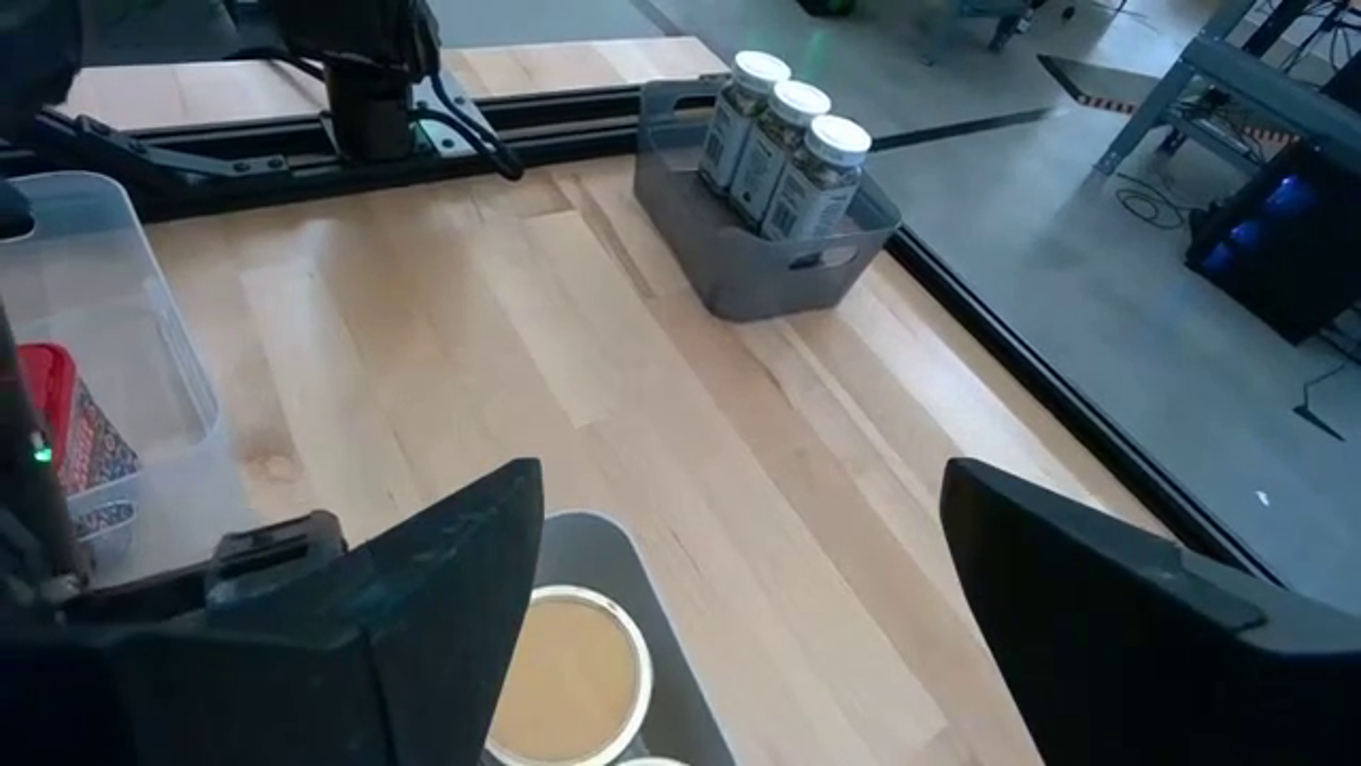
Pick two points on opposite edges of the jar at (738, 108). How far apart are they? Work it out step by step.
Actual span ≈ 11.1 cm
Edge pixels: (702, 176), (768, 55)
Span in pixels = √((768 − 702)² + (176 − 55)²) = 138 px
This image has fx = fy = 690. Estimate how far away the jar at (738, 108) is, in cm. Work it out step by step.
Distance = focal length × actual span ÷ span in pixels = 690 × 11.1 ÷ 138 = 55.5 cm
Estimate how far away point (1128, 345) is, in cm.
215.9
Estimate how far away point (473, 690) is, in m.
0.08
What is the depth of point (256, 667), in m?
0.04
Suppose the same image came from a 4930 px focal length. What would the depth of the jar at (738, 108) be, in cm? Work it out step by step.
Distance = focal length × actual span ÷ span in pixels = 4930 × 11.1 ÷ 138 = 396.5 cm
